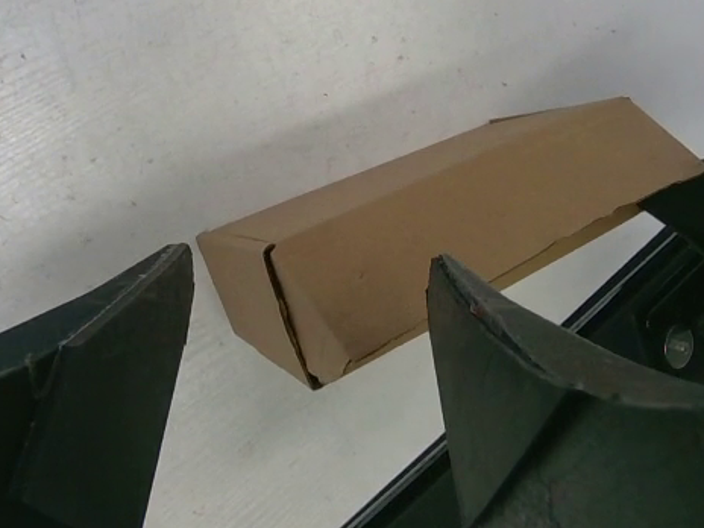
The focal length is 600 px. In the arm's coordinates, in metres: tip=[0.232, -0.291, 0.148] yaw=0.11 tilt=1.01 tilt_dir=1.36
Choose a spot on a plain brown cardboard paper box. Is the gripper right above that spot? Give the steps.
Plain brown cardboard paper box: pixel (319, 275)
Where the gripper would land: (245, 254)
Gap right in the image ≈ 0.016 m
Gap up in the image ≈ -0.005 m
Image right, in the arm's axes = (cos(yaw), sin(yaw)) = (cos(0.11), sin(0.11)) = (0.994, 0.110)
Image up, in the arm's axes = (-sin(yaw), cos(yaw)) = (-0.110, 0.994)
Move = gap right · image right + gap up · image up = 0.016 · (0.994, 0.110) + (-0.005) · (-0.110, 0.994) = (0.016, -0.003) m
Goal = tip + move = (0.232, -0.291) + (0.016, -0.003) = (0.248, -0.294) m
Distance to move = √(0.016² + (-0.003)²) = 0.016 m
Lined up (within 0.02 m)? 0.016 < 0.02, so yes
